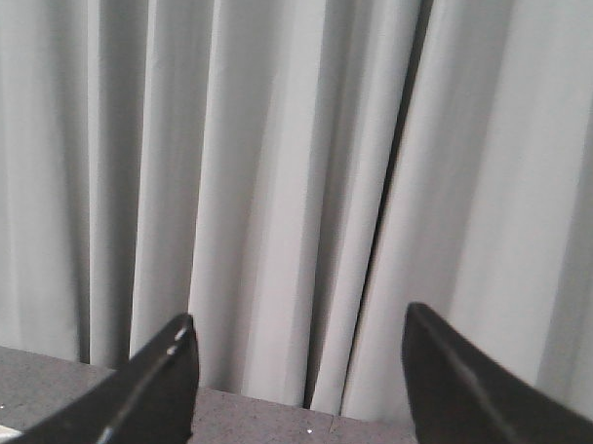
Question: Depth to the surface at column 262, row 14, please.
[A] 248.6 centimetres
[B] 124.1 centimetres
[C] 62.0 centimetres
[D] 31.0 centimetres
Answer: C

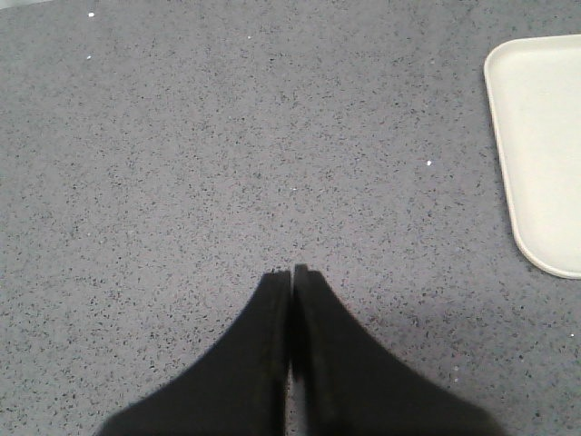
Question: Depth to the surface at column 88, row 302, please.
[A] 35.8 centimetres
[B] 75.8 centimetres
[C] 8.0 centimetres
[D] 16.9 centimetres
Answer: A

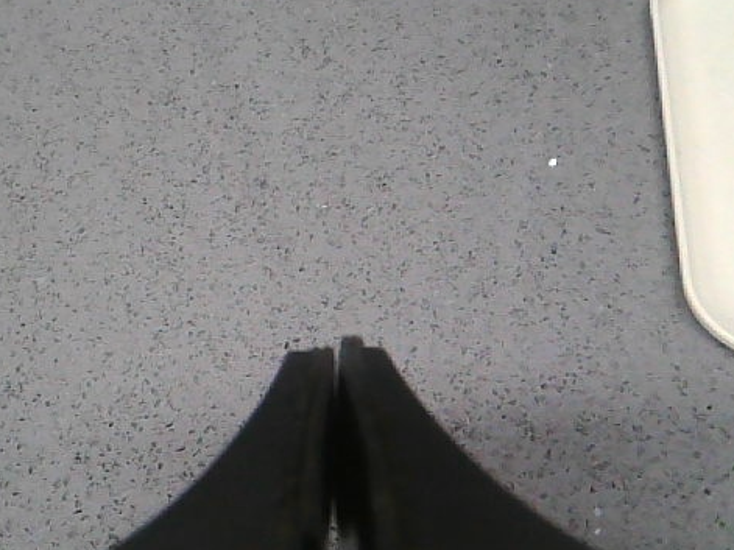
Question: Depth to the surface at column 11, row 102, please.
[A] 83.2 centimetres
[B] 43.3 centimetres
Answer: B

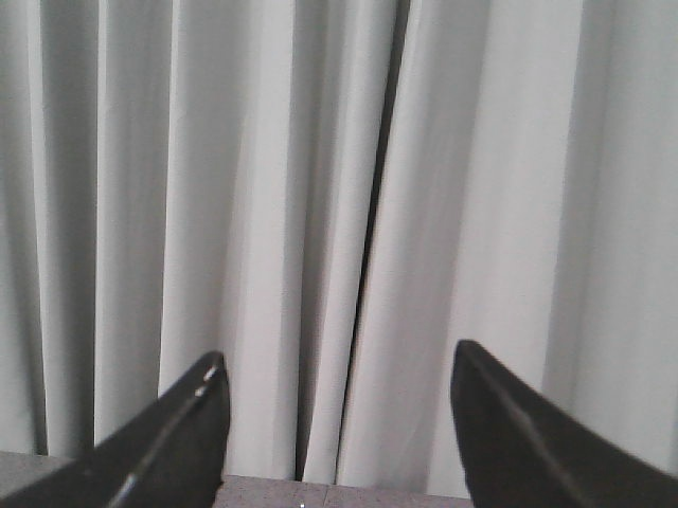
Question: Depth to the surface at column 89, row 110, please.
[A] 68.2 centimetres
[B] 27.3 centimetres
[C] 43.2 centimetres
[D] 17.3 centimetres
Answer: A

